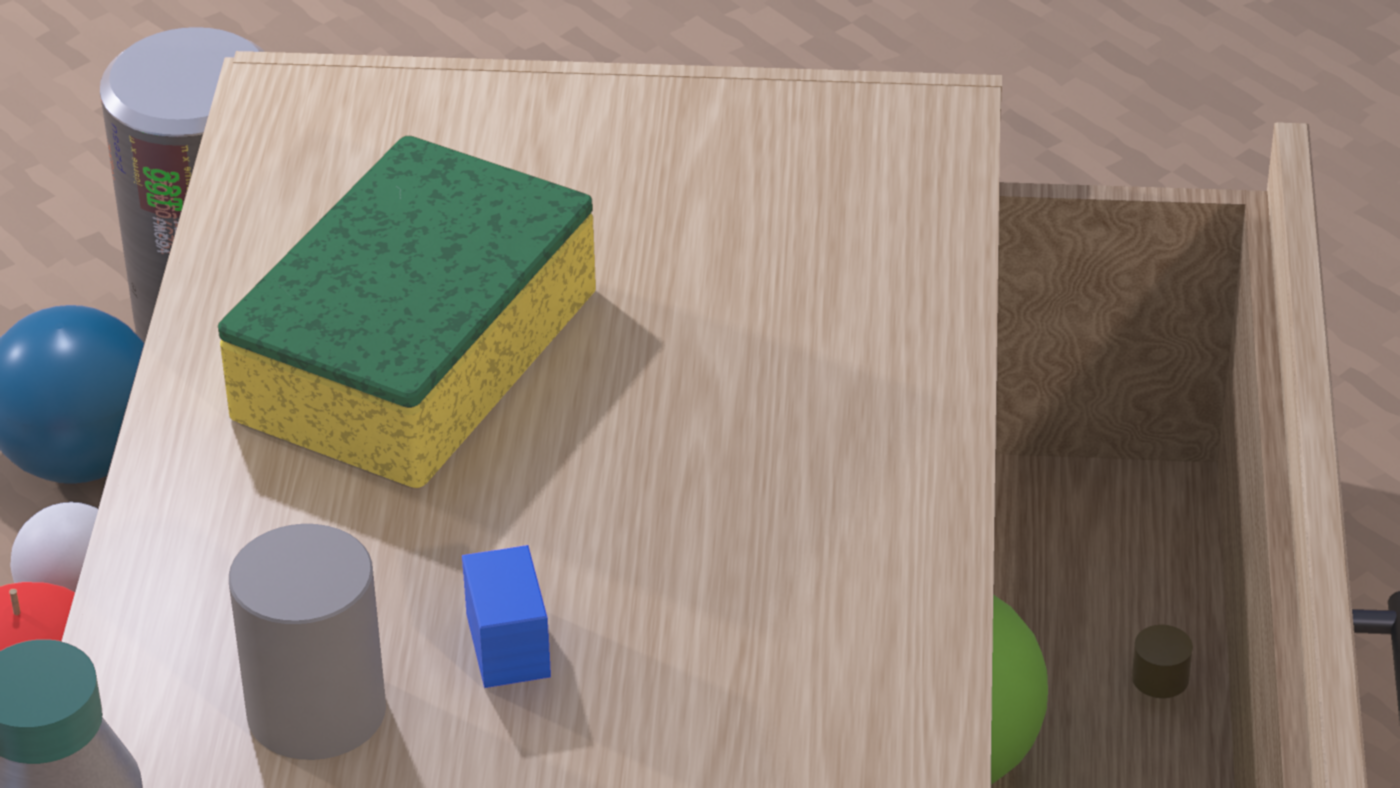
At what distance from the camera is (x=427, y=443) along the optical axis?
1140 millimetres

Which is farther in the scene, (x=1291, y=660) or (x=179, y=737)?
(x=1291, y=660)

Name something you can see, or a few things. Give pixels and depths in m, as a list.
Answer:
- sponge (409, 310): 1.152 m
- cylinder (308, 640): 1.031 m

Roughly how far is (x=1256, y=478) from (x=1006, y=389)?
16.5 centimetres

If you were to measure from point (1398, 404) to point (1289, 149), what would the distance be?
181 mm

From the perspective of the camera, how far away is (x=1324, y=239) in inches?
59.29

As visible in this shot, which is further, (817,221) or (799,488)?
(817,221)

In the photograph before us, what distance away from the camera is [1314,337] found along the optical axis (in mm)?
1211

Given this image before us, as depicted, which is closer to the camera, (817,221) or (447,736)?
(447,736)

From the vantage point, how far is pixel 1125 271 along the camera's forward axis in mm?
1335

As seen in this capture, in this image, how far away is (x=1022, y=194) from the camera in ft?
4.320

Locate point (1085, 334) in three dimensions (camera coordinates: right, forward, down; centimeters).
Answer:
(14.0, 135.6, -2.2)

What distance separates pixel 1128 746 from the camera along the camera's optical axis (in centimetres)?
128.4

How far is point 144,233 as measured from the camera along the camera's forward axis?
4.632 ft

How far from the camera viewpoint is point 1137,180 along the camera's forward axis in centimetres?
153.7

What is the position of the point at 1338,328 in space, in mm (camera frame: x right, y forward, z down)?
(251, 1464, -26)

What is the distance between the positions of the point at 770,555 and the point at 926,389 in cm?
9.1

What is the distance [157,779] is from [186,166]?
14.95 inches
